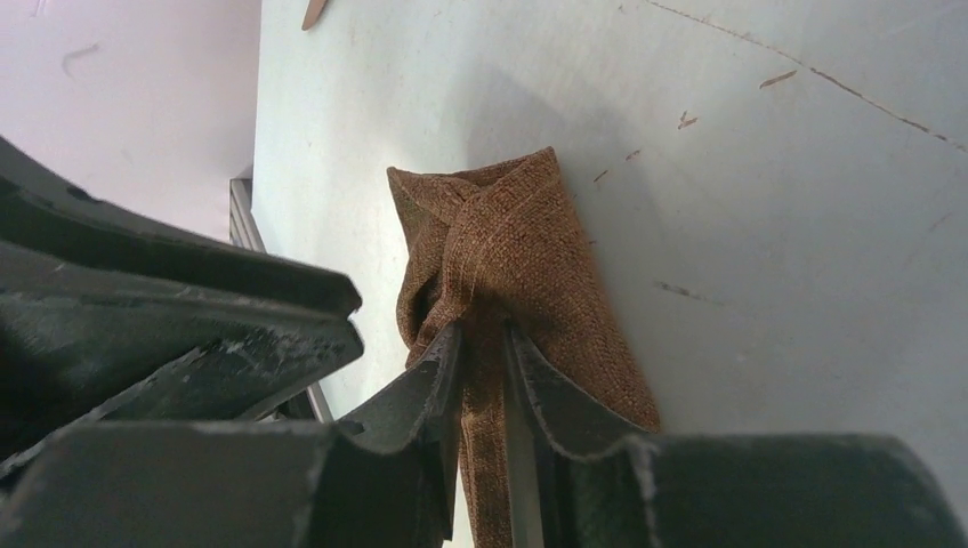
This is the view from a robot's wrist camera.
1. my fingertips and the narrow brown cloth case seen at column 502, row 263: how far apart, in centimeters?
About 3.8 centimeters straight-line.
